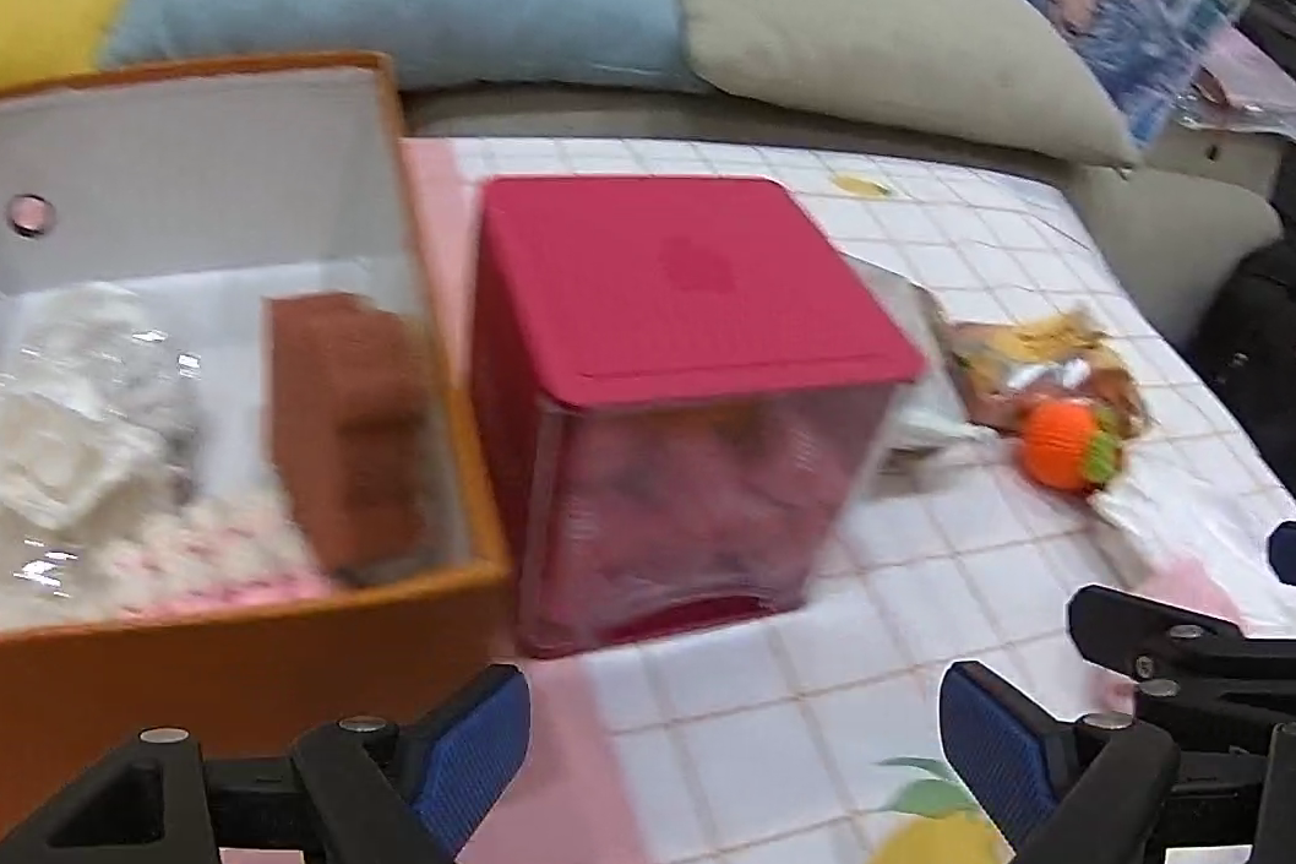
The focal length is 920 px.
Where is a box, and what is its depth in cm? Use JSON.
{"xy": [685, 378], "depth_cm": 24.1}
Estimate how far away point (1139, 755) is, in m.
0.089
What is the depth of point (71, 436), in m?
0.231
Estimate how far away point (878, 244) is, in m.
0.566
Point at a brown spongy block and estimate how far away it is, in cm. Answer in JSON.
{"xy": [346, 367], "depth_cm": 22.9}
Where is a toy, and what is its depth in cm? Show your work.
Pixel: (1073, 449)
Opposite edges: (1070, 400), (1070, 492)
Span in pixels = 492 - 400 = 92 px
Physical span ≈ 4.4 cm
Depth = focal length × physical span / span in pixels = 920 × 4.4 / 92 = 44.0 cm
